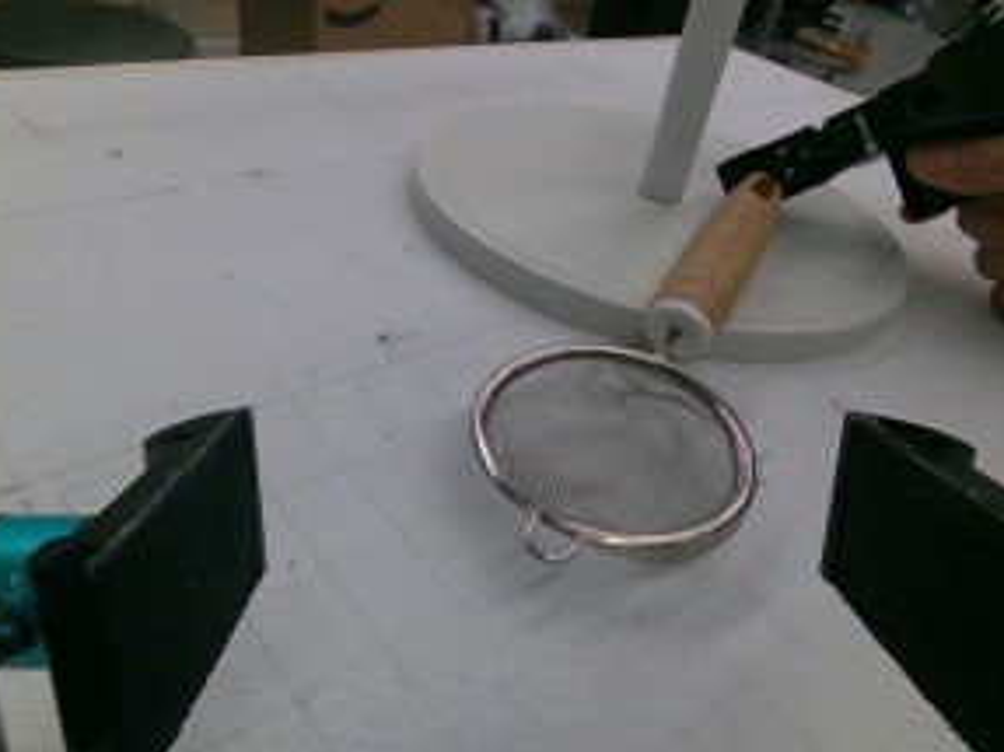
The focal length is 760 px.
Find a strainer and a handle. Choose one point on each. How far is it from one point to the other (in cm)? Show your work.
Strainer: pixel (613, 445), depth: about 21.1 cm
Handle: pixel (711, 271), depth: about 24.3 cm
Offset across the image: about 6.7 cm
Depth offset = 24.3 - 21.1 = 3.2 cm
Total distance = sqrt(offset across the image^2 + depth offset^2) = sqrt(6.7^2 + 3.2^2) = 7.4 cm
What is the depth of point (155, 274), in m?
0.241
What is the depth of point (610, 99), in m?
0.481
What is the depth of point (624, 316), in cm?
24.9
